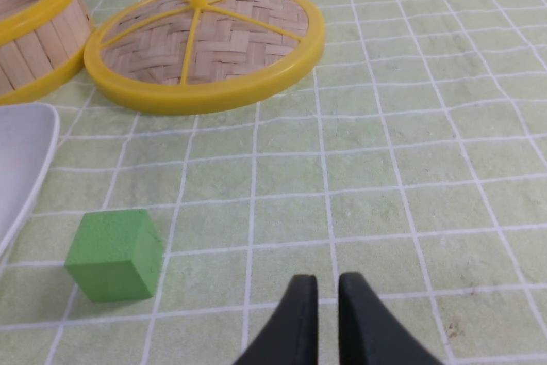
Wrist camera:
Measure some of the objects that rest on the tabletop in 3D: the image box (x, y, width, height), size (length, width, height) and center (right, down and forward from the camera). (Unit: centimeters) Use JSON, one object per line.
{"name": "green cube", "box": [64, 210, 100, 92], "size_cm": [3.6, 3.4, 3.5], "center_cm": [-8.1, 4.1, 25.9]}

